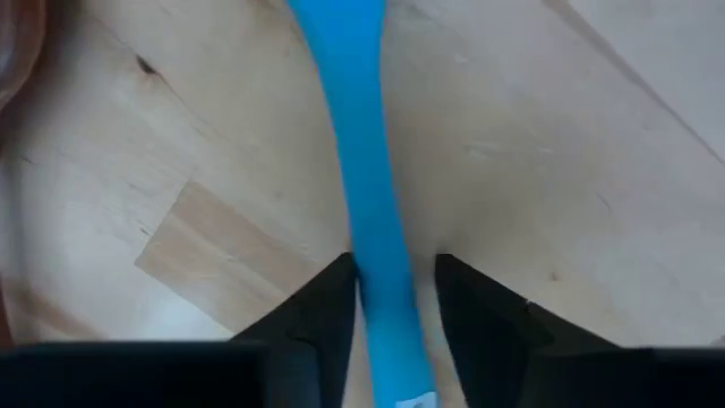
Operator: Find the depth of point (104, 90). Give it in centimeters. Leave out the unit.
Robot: 9.4
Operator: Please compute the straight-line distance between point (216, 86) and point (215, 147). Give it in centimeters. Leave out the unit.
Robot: 1.6
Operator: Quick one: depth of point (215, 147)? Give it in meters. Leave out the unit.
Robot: 0.097
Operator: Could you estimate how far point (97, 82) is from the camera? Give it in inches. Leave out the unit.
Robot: 3.7
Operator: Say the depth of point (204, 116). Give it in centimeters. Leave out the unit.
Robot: 9.5
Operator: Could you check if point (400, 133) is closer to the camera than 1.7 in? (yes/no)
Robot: no
